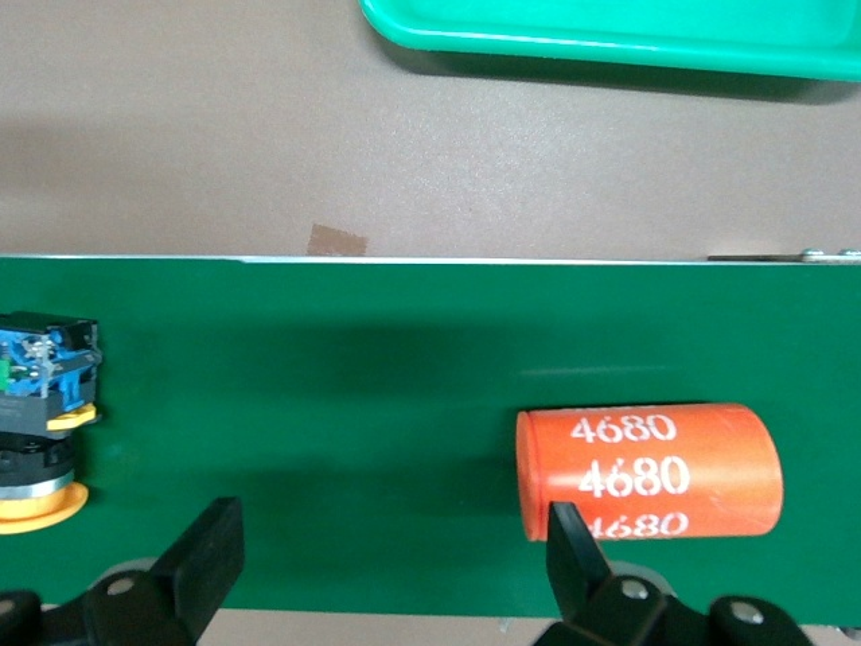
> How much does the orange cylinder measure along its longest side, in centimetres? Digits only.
8.5
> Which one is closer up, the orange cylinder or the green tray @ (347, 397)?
orange cylinder
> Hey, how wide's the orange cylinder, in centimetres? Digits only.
4.4
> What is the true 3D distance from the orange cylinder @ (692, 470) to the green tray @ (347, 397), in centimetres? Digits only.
12.6
